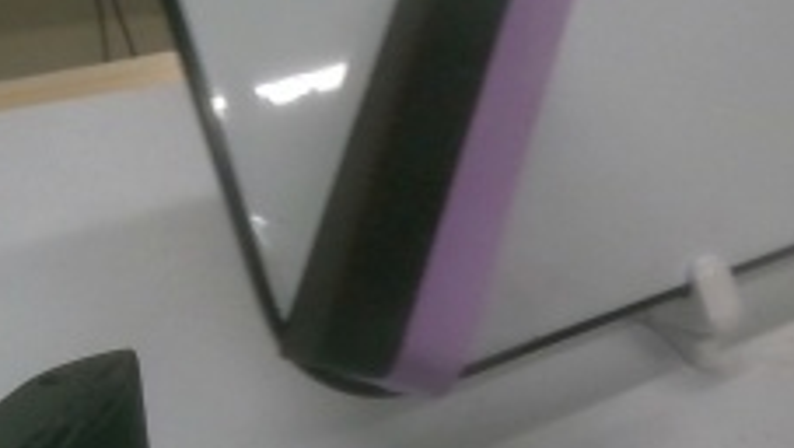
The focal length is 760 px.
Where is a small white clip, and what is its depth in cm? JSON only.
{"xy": [697, 320], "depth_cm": 22.4}
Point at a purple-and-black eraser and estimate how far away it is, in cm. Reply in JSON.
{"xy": [393, 288], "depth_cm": 14.5}
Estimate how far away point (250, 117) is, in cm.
18.2
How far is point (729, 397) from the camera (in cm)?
22.6
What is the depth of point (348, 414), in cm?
22.3
